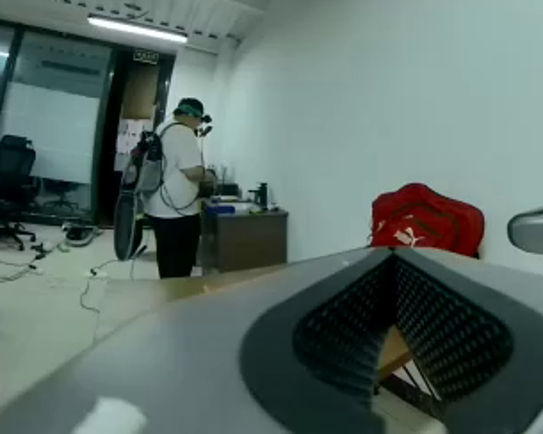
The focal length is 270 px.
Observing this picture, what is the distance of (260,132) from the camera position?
2360mm

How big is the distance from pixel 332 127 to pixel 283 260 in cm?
103.3

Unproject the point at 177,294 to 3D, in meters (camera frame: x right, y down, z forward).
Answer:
(-0.254, 0.210, 0.791)

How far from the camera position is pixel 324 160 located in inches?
58.88

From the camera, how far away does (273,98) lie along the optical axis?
211.6 centimetres

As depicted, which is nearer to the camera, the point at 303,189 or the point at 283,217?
the point at 303,189

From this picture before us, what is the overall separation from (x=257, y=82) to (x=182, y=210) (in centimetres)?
139.5

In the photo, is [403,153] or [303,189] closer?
[403,153]

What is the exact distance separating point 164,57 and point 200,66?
600mm

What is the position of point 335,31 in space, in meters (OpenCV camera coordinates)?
(0.312, -1.090, 1.318)

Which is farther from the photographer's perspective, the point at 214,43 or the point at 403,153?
the point at 214,43

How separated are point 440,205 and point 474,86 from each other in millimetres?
434

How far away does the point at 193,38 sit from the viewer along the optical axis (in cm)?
346.7

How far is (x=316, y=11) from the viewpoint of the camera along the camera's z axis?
1511mm

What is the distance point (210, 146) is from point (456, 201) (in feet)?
11.271

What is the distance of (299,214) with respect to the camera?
5.905ft

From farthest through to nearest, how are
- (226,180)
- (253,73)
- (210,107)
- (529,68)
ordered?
(210,107) → (226,180) → (253,73) → (529,68)

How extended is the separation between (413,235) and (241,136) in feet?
7.992

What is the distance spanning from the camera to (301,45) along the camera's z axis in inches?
66.53

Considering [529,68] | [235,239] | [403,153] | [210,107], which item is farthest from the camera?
[210,107]

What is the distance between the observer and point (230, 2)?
2276 millimetres

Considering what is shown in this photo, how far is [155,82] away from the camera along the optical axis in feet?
12.490

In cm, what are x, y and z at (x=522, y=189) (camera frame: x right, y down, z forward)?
(70.7, -2.5, 56.2)
